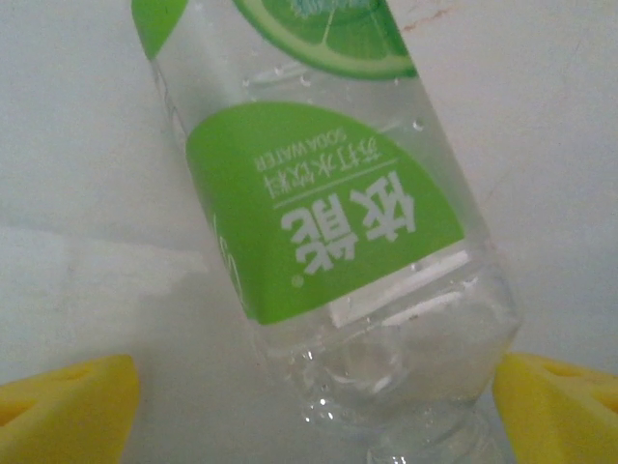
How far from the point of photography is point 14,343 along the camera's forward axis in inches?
3.81

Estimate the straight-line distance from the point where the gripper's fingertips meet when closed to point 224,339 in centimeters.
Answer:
3.2

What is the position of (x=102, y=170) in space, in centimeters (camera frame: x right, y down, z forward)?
(-6.1, -1.8, 11.1)

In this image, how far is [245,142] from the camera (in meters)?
0.07

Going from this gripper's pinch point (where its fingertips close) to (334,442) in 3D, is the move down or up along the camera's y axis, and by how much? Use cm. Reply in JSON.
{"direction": "down", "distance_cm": 2.9}

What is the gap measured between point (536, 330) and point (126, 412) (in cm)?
14.0

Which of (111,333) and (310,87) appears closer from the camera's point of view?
(310,87)

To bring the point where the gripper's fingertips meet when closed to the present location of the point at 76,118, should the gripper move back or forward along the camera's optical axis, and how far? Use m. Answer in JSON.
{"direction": "forward", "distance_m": 0.018}

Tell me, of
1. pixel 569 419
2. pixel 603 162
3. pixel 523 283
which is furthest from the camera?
pixel 603 162

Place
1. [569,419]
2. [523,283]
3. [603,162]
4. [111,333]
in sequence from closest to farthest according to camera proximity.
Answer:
[569,419] → [111,333] → [523,283] → [603,162]

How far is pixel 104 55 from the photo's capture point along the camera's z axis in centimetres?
11.7

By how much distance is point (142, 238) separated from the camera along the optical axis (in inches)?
4.33

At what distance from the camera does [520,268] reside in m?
0.15

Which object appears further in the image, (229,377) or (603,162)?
(603,162)

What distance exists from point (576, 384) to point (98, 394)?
0.10 meters

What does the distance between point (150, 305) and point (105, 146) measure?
0.161 ft

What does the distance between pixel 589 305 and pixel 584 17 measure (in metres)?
0.14

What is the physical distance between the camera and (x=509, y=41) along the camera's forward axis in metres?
0.17

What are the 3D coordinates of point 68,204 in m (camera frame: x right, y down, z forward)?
(-0.068, -0.008, 0.106)

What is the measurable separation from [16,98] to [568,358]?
8.10 inches

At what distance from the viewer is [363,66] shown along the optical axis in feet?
0.26

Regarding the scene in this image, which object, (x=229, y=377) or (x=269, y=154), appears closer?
(x=269, y=154)

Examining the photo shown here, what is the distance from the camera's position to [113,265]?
0.11 meters

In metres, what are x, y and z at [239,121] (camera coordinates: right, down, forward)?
(-0.013, -0.021, 0.074)

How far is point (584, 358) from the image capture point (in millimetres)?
146

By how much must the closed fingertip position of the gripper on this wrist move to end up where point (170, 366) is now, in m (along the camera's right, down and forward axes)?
(-0.041, 0.003, 0.012)

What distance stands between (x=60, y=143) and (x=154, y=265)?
44 millimetres
